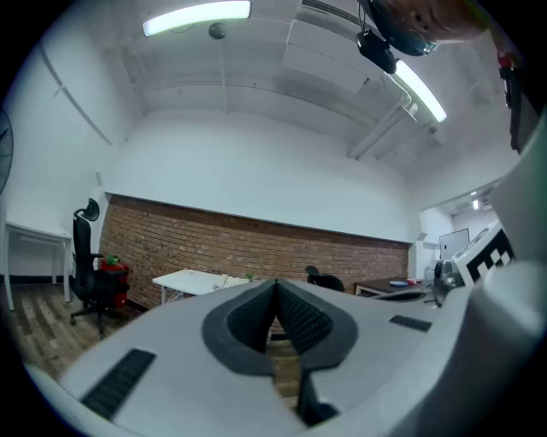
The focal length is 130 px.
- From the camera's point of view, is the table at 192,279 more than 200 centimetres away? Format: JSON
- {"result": false}
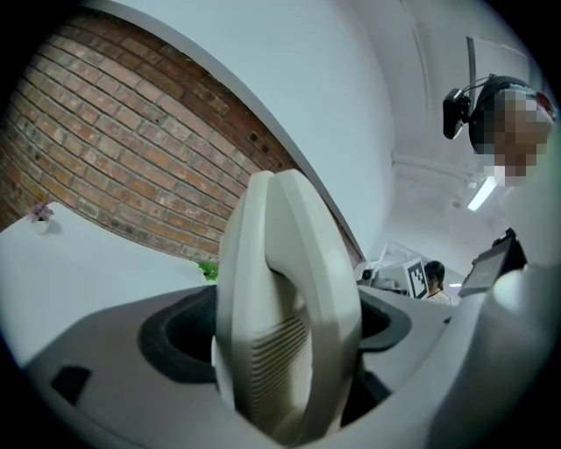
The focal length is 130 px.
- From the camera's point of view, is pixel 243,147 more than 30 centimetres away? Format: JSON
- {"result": true}
